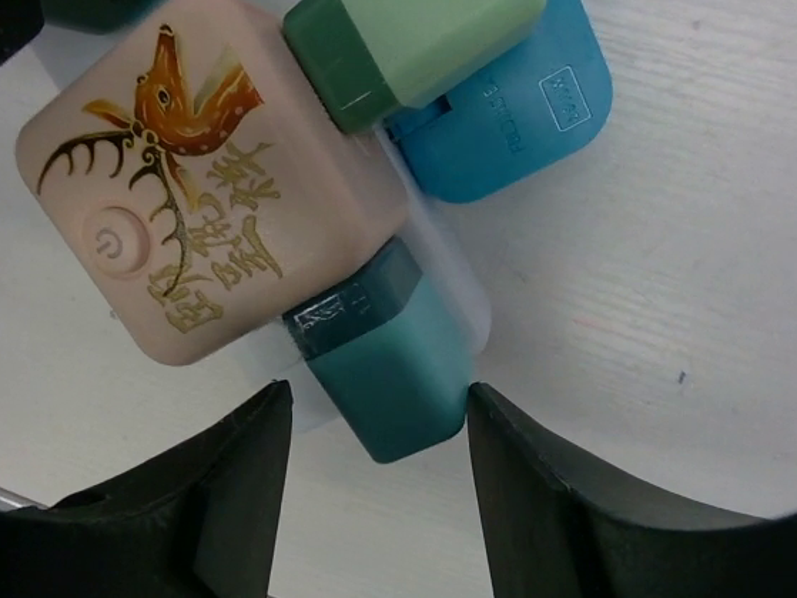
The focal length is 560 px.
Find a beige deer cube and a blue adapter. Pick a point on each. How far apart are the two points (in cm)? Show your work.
Beige deer cube: at (186, 193), depth ≈ 10.2 cm
Blue adapter: at (515, 104), depth ≈ 13.3 cm
Offset across the image ≈ 7.3 cm
Depth offset = 13.3 - 10.2 = 3.1 cm
Straight-line distance = √(offset across the image² + depth offset²) = √(7.3² + 3.1²) = 7.9 cm
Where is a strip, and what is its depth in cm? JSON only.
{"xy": [456, 286], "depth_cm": 16.2}
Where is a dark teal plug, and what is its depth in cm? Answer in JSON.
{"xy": [394, 356], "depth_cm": 12.2}
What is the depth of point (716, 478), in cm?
19.1
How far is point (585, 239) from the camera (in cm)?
17.4
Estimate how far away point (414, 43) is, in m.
0.10
